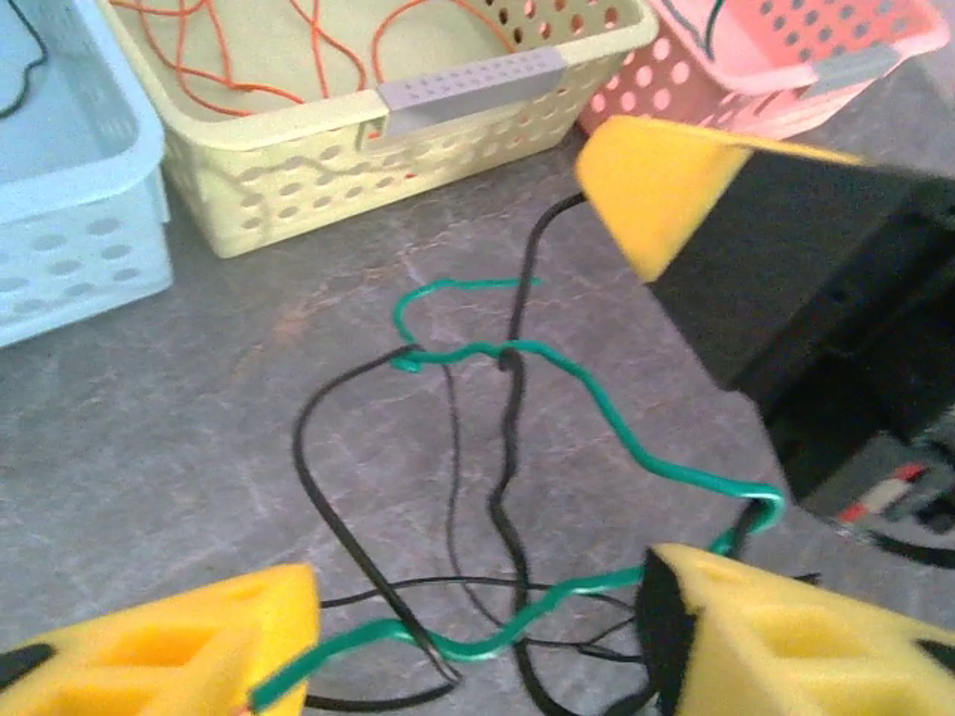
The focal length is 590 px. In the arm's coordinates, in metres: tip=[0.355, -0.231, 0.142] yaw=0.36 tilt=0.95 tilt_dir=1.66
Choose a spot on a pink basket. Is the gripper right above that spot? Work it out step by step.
Pink basket: at (737, 96)
Where the gripper would land: (358, 611)
Offset right in the image ≈ 0.134 m
Offset up in the image ≈ 0.201 m
Image right, in the arm's axes = (cos(yaw), sin(yaw)) = (cos(0.36), sin(0.36)) = (0.936, 0.352)
Image up, in the arm's axes = (-sin(yaw), cos(yaw)) = (-0.352, 0.936)
Move = offset right · image right + offset up · image up = 0.134 · (0.936, 0.352) + 0.201 · (-0.352, 0.936) = (0.055, 0.235) m
Goal = tip + move = (0.355, -0.231) + (0.055, 0.235) = (0.410, 0.004) m
Distance to move = √(0.055² + 0.235²) = 0.241 m
Lined up (within 0.02 m)? 0.241 ≥ 0.02, so no
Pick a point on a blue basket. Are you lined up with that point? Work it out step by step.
Blue basket: at (61, 155)
Where the gripper would land: (358, 611)
Offset right in the image ≈ -0.131 m
Offset up in the image ≈ 0.164 m
Image right, in the arm's axes = (cos(yaw), sin(yaw)) = (cos(0.36), sin(0.36)) = (0.936, 0.352)
Image up, in the arm's axes = (-sin(yaw), cos(yaw)) = (-0.352, 0.936)
Move = offset right · image right + offset up · image up = -0.131 · (0.936, 0.352) + 0.164 · (-0.352, 0.936) = (-0.180, 0.107) m
Goal = tip + move = (0.355, -0.231) + (-0.180, 0.107) = (0.175, -0.124) m
Distance to move = √((-0.180)² + 0.107²) = 0.209 m
Lined up (within 0.02 m)? 0.209 ≥ 0.02, so no
